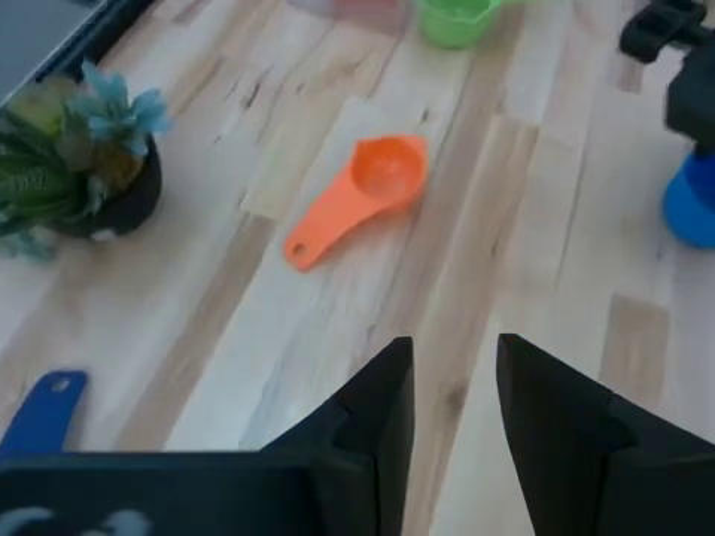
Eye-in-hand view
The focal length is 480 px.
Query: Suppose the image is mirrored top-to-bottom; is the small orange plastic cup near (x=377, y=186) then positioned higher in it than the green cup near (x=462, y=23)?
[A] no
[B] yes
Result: [B]
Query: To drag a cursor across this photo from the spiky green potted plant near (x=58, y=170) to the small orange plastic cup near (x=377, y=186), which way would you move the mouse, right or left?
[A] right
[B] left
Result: [A]
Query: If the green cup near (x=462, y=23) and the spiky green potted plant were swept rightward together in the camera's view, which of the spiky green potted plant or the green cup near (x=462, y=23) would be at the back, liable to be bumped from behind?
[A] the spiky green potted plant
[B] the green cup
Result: [A]
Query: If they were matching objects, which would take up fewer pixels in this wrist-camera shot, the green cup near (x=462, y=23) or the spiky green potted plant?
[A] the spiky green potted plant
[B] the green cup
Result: [B]
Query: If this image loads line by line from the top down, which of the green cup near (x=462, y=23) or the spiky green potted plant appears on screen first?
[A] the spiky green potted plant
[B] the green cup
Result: [B]
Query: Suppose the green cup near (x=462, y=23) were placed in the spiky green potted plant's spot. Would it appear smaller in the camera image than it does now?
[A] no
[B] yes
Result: [A]
